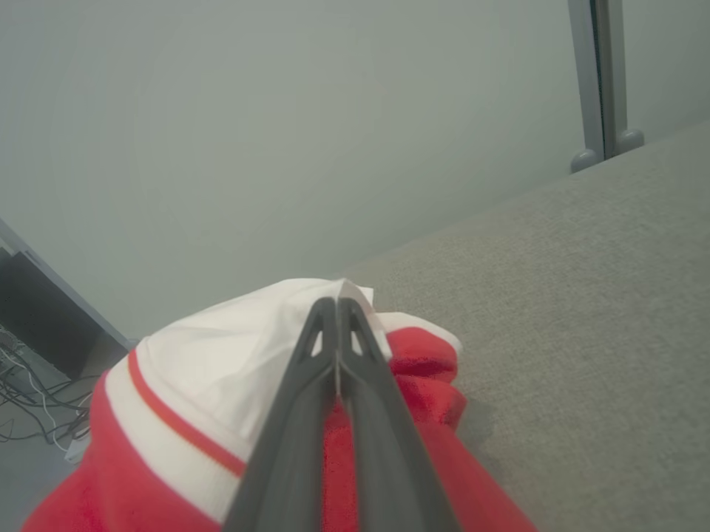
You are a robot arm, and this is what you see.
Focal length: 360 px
Tell me the distance between the camera and point column 671, row 239. A rough figure will do. Answer in a sentence.
The camera is 215 mm from point column 671, row 239.
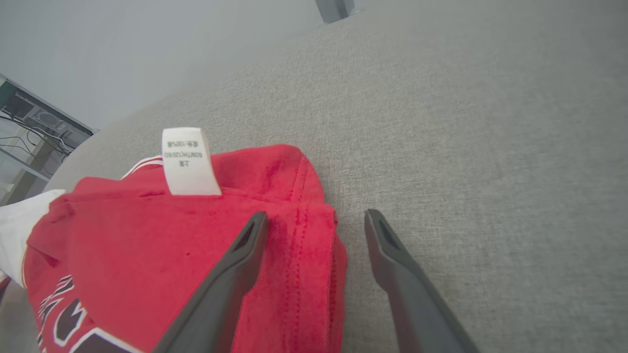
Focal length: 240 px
Tell me the distance between the camera and point column 270, row 222. A rough figure will do. Answer in a sentence.
The camera is 107 mm from point column 270, row 222.
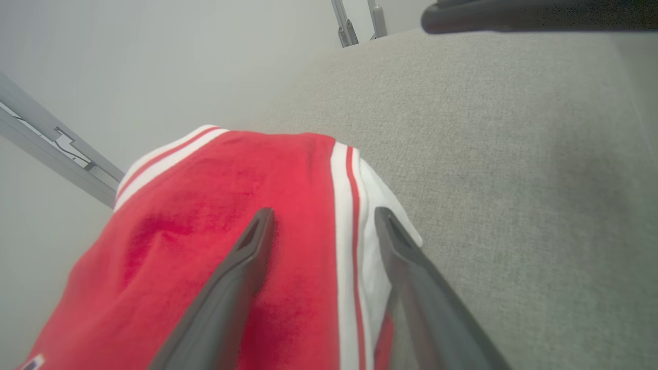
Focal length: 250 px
Tell me the distance between the camera and point column 509, row 19. A rough figure will do. Answer in a sentence.
The camera is 102 mm from point column 509, row 19.
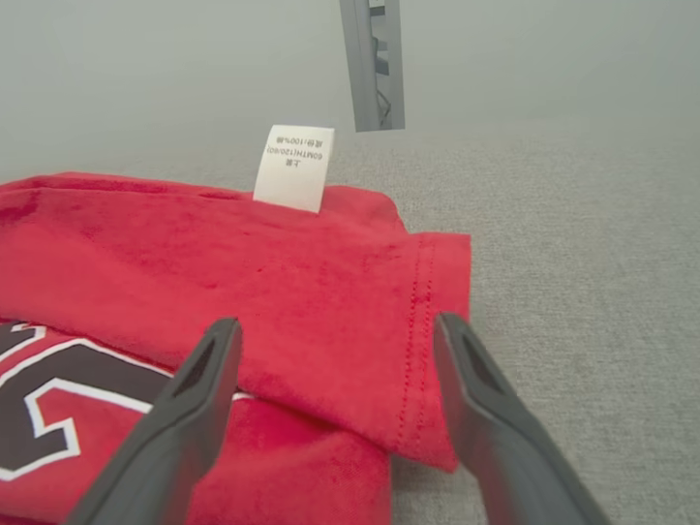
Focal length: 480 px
Tell me the distance between the camera and point column 20, row 42. A rough figure will do. Answer in a sentence.
The camera is 659 mm from point column 20, row 42.
